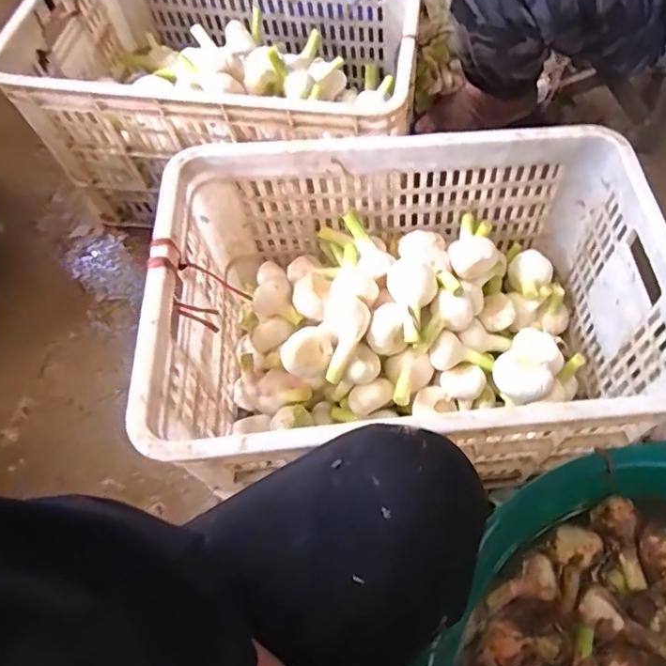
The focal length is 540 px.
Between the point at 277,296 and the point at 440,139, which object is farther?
the point at 277,296

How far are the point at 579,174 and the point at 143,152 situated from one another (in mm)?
605

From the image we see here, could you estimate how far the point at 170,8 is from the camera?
96.9 cm

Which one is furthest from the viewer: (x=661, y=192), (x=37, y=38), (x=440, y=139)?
(x=661, y=192)

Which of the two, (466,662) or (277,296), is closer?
(466,662)

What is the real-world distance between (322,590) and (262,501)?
82mm

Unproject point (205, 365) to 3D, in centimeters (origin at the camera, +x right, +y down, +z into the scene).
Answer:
(-14.2, 3.7, 66.0)

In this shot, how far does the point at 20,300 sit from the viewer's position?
0.955 metres

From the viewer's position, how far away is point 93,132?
797mm

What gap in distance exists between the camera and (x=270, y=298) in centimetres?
71.4

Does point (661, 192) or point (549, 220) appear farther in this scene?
point (661, 192)

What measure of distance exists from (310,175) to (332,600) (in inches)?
18.62

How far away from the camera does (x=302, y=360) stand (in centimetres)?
64.1

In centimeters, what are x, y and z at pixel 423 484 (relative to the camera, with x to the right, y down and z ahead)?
(6.3, 10.2, 36.6)

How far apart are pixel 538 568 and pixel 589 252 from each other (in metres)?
0.414

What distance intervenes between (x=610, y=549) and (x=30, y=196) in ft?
3.453

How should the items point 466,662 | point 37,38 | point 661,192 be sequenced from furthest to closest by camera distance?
point 661,192 → point 37,38 → point 466,662

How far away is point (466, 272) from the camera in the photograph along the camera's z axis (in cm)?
68.0

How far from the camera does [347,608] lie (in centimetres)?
35.6

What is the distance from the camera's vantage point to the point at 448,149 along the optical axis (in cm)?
62.1

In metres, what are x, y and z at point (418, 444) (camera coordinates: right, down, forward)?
(0.063, 0.079, 0.383)

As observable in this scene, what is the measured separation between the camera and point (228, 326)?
788mm

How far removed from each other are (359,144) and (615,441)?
0.440 meters
